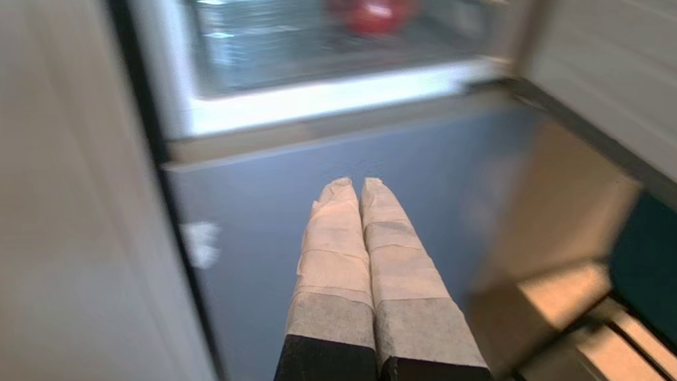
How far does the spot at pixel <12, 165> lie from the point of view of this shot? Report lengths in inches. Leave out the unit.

21.7

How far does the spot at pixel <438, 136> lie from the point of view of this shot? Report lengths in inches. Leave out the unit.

28.1

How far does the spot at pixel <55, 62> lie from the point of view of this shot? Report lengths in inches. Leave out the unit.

19.8

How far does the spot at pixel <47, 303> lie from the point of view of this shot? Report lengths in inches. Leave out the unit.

27.9

